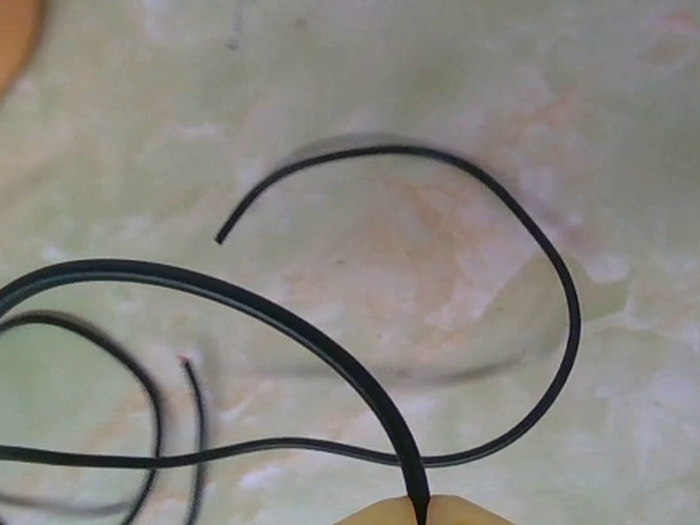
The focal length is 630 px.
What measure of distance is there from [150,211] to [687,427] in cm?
19.1

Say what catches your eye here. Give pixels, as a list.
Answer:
- black cable [376, 400]

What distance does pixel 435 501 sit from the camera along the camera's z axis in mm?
87

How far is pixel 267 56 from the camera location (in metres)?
0.218

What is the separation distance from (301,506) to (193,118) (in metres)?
0.138

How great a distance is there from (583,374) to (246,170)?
0.129 m

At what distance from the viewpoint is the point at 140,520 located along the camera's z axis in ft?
0.731

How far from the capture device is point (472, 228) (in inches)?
7.78

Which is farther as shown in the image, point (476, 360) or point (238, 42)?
point (238, 42)

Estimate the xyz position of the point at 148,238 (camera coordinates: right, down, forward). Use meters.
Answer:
(-0.070, -0.008, 0.227)

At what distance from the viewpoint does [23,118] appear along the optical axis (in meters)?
0.241

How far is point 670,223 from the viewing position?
0.182 meters

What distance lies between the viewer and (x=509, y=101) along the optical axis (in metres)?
0.196

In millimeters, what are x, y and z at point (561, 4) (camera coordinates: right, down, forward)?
(67, -81, 194)

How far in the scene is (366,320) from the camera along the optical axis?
0.205 meters

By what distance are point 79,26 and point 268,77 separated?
7.6cm

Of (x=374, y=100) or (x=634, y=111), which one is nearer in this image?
(x=634, y=111)
